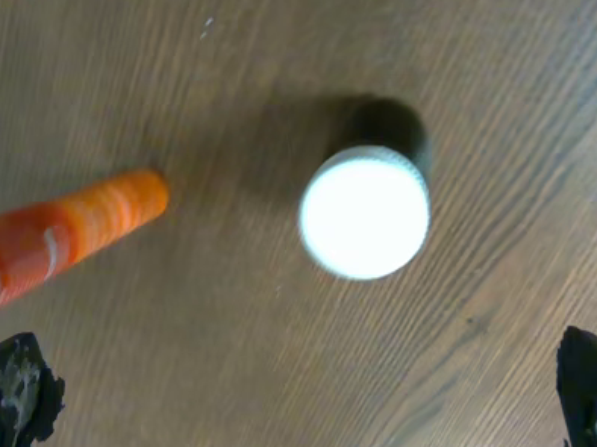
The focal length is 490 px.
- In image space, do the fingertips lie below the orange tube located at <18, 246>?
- Yes.
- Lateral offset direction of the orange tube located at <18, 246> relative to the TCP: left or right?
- Left.
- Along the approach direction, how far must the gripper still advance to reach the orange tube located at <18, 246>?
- 5.8 cm.
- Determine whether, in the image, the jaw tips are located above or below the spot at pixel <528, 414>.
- Above.
